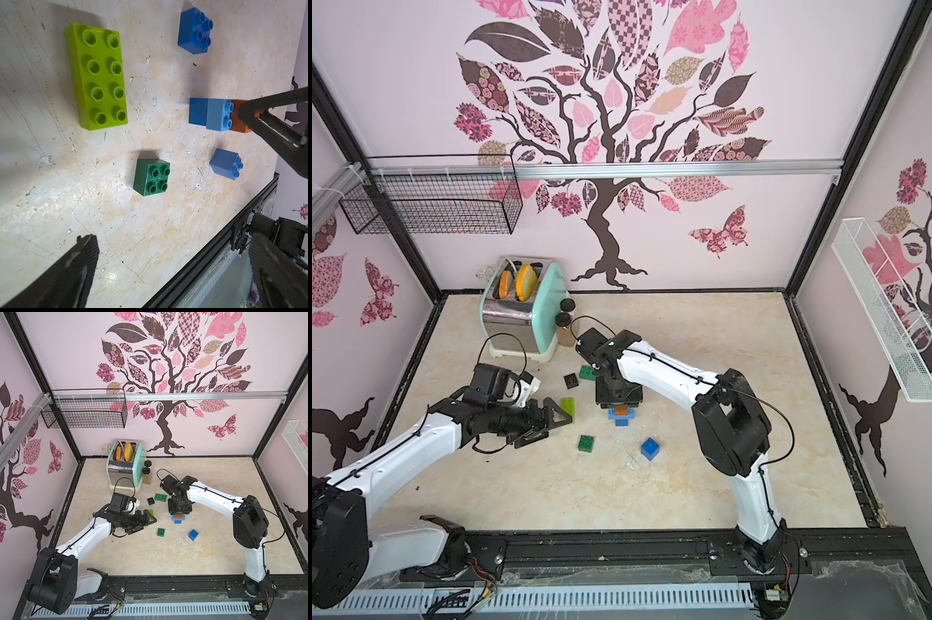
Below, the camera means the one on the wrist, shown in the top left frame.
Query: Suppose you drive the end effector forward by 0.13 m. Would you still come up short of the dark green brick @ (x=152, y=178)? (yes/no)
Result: no
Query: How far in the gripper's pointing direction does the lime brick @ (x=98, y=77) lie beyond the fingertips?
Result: Roughly 6.5 cm ahead of the tips.
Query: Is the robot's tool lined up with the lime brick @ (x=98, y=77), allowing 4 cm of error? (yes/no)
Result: no
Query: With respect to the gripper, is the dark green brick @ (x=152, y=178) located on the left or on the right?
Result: Looks like left.
